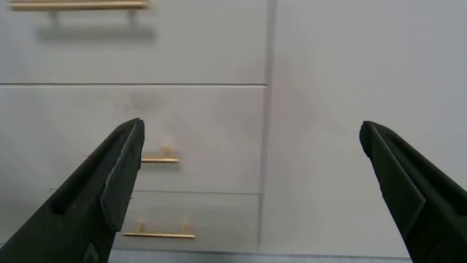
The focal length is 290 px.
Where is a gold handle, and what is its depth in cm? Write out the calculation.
Pixel: (129, 3)
Opposite edges: (9, 4), (148, 1)
Size in pixels = sqrt((148 - 9)^2 + (4 - 1)^2) = 139 px
Physical size ≈ 14.9 cm
Distance from the camera = focal length * physical size / size in pixels = 290 * 14.9 / 139 = 31.1 cm
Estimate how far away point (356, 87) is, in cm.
39.2
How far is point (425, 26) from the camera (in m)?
0.329
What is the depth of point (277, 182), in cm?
53.9
